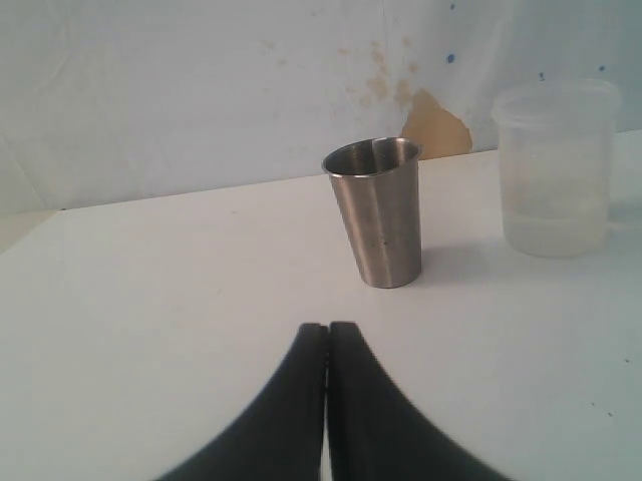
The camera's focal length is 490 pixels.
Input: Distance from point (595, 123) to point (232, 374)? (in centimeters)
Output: Roughly 35.0 centimeters.
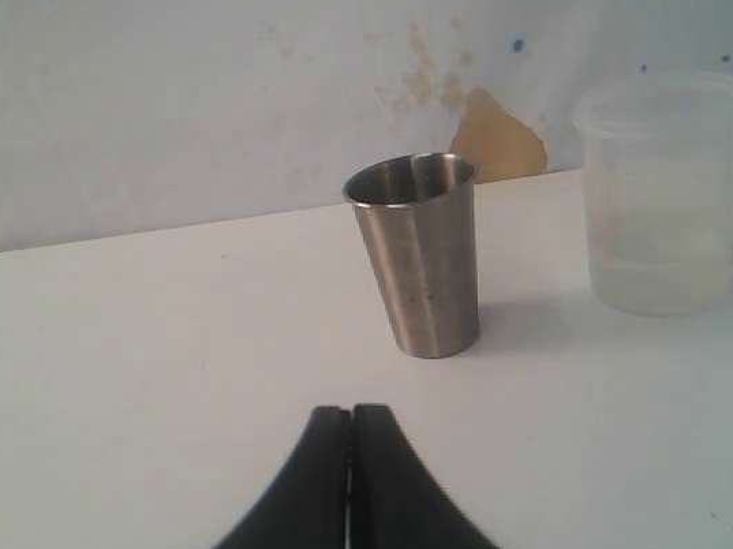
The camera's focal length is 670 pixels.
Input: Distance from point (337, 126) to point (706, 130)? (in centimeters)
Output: Roughly 37.2 centimeters.
